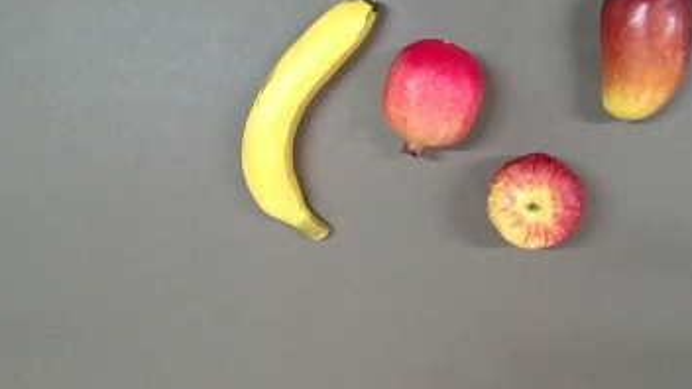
The horizontal direction the banana must move in the image to reach the apple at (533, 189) is right.
In image terms, the vertical direction the apple must move to reach the banana is up.
